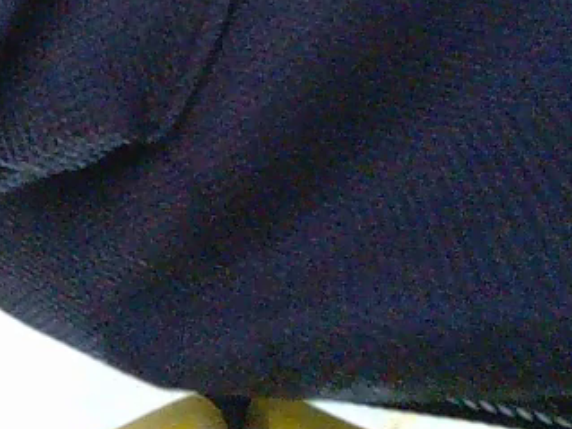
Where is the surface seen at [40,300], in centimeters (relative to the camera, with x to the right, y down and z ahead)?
(-2.9, 1.0, 8.0)

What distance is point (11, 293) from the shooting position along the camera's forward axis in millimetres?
82

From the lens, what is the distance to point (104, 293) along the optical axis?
77 millimetres

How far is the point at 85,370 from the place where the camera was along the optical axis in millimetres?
258

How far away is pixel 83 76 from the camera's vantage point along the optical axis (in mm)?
67

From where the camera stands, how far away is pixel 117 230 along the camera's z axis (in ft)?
0.25

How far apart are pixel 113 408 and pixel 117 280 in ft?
0.62

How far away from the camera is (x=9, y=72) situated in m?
0.07

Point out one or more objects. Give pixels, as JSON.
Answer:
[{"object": "student bag", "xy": [359, 81]}]

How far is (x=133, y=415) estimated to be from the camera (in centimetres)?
24.6

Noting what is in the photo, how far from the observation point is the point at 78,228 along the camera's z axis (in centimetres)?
7.7

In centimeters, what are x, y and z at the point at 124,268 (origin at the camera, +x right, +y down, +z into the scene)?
(-1.8, 0.6, 7.7)
